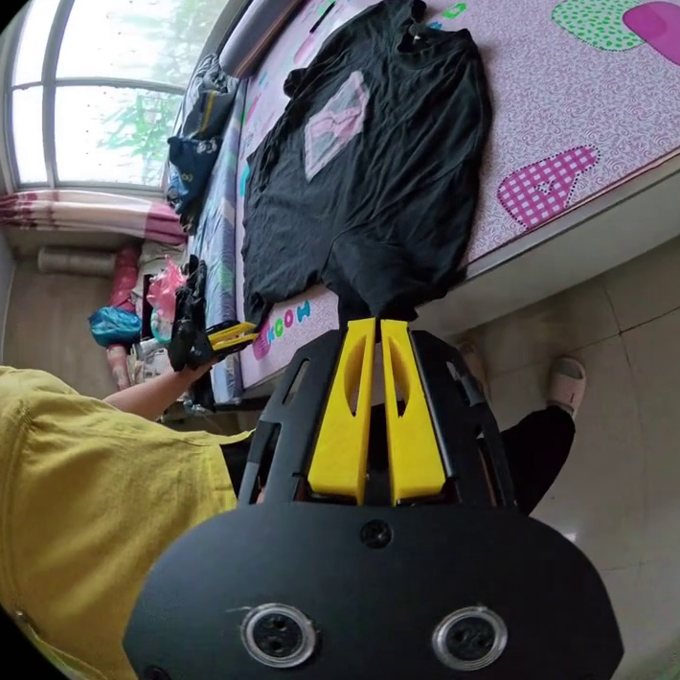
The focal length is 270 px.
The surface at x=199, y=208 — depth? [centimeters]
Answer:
Looks like 125.3 centimeters.
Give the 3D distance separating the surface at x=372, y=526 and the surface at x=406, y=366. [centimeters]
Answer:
It's about 5.5 centimeters.
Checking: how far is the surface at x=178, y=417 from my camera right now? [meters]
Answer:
Its depth is about 1.692 meters.
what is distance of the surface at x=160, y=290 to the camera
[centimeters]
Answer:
Its depth is about 137.1 centimeters.
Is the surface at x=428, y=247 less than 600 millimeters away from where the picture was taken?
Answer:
yes
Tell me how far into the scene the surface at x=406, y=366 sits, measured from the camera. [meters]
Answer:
Estimated at 0.091 meters.
